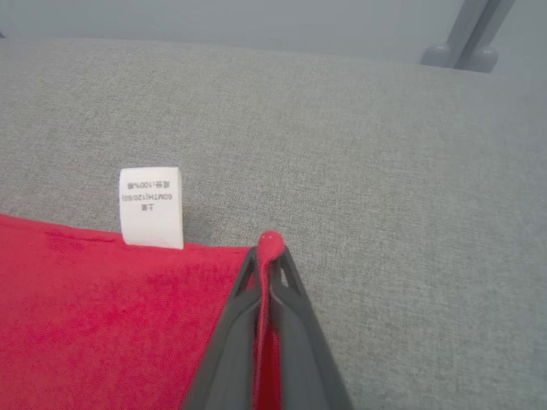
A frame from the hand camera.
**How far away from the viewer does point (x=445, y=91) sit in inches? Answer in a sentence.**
Point (x=445, y=91) has a depth from the camera of 7.9in.

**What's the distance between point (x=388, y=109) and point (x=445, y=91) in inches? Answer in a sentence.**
The straight-line distance between point (x=388, y=109) and point (x=445, y=91) is 1.8in.

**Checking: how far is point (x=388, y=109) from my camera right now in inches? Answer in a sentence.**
The estimated depth of point (x=388, y=109) from the camera is 7.5in.

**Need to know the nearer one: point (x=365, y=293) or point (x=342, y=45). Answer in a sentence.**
When point (x=365, y=293) and point (x=342, y=45) are compared by distance to the camera, the closer is point (x=365, y=293).

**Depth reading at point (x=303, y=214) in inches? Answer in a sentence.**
The photo places point (x=303, y=214) at a depth of 5.7in.

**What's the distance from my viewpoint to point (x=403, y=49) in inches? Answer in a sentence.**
The distance between the lens and point (x=403, y=49) is 18.9in.

